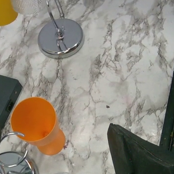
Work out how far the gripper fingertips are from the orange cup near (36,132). 10.9 inches
